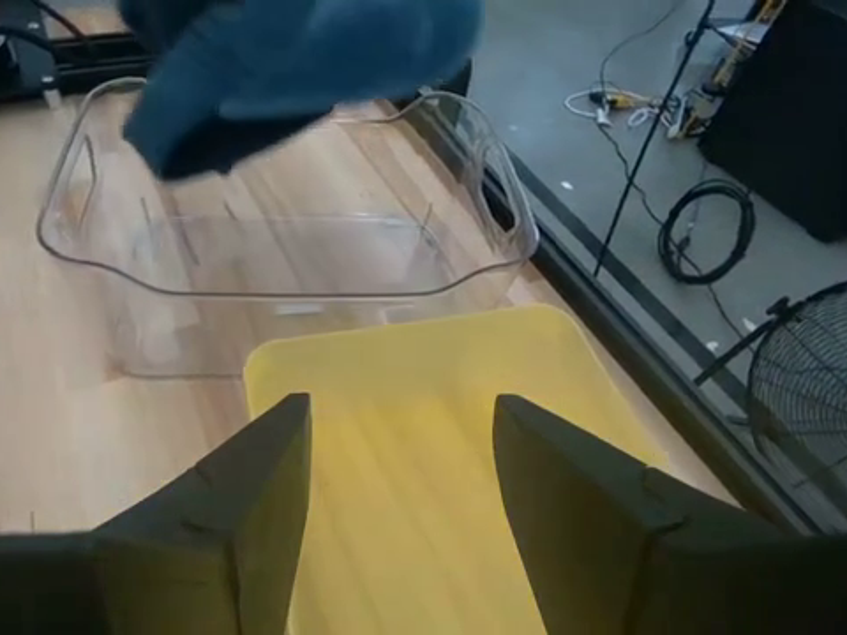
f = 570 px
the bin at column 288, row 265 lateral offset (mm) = left 60
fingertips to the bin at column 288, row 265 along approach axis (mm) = 314
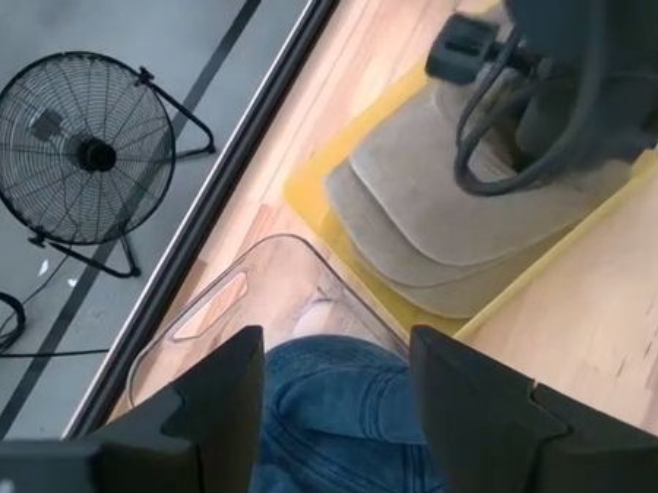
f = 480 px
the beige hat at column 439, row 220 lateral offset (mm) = right 86
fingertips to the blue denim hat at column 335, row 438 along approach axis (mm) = 141
